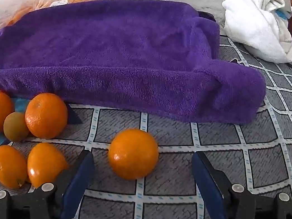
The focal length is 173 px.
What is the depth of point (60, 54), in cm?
20.7
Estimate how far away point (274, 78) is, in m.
0.184
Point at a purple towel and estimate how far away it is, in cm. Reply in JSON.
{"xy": [110, 52], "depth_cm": 20.5}
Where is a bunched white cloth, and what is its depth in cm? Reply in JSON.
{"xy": [258, 22], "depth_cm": 18.1}
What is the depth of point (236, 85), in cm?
12.2
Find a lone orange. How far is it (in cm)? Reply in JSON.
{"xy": [133, 153], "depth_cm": 10.4}
